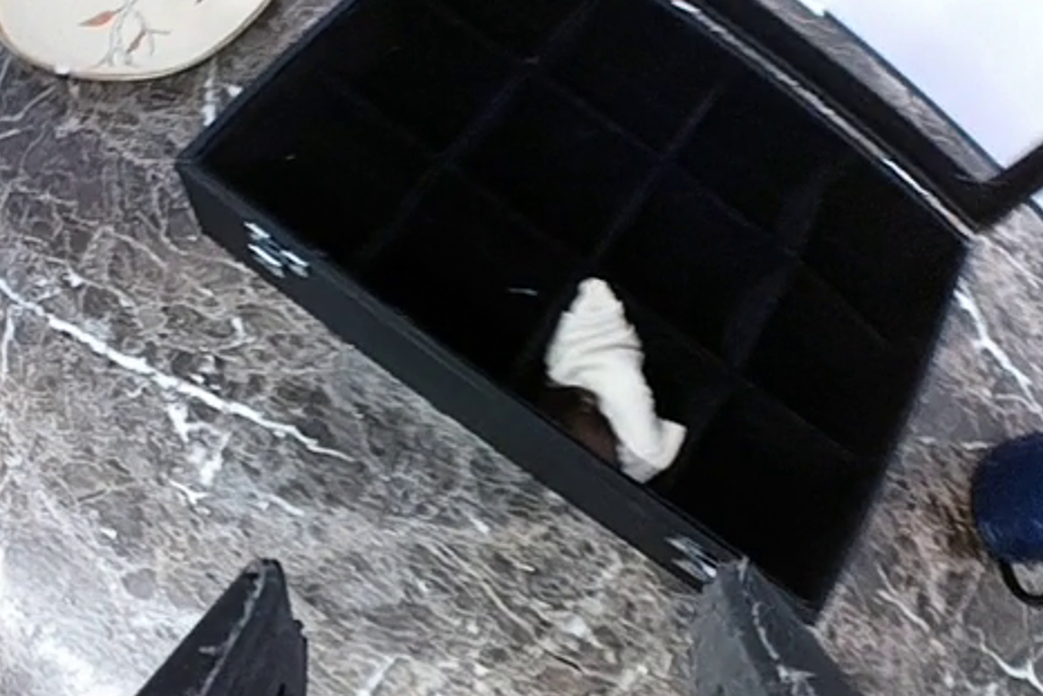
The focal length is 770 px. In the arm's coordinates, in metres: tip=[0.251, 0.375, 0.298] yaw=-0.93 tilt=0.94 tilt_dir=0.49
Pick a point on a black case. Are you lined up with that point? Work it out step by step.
Black case: pixel (506, 126)
Going straight down, the gripper lands at: (372, 584)
Offset right in the image ~ 0.052 m
Offset up in the image ~ 0.221 m
Image right, in the arm's axes = (cos(yaw), sin(yaw)) = (cos(-0.93), sin(-0.93)) = (0.598, -0.802)
Image up, in the arm's axes = (-sin(yaw), cos(yaw)) = (0.802, 0.598)
Move = offset right * image right + offset up * image up = 0.052 * (0.598, -0.802) + 0.221 * (0.802, 0.598) = (0.208, 0.090) m
Goal = tip + move = (0.251, 0.375) + (0.208, 0.090) = (0.459, 0.465) m
Distance to move = sqrt(0.208**2 + 0.090**2) = 0.227 m
Lined up (within 0.02 m)? 0.227 >= 0.02, so no
